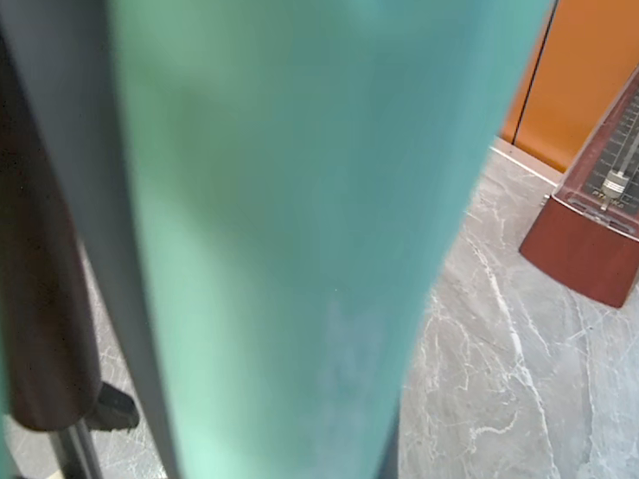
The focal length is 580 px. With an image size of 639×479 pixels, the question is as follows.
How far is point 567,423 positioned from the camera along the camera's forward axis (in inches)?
17.38

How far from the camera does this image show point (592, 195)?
483 millimetres

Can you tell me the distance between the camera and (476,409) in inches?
17.53

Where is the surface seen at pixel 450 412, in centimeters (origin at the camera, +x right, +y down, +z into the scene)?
(9.5, 12.1, 44.3)

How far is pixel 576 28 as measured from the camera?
573mm

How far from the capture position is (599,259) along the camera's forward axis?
1.628 ft

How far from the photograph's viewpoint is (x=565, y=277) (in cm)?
52.1

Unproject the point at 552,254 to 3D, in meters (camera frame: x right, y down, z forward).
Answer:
(0.200, 0.012, 0.522)

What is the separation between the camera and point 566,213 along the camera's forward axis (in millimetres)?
500

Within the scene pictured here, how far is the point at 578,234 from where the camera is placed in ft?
1.635

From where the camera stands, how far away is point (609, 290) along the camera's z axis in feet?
1.662
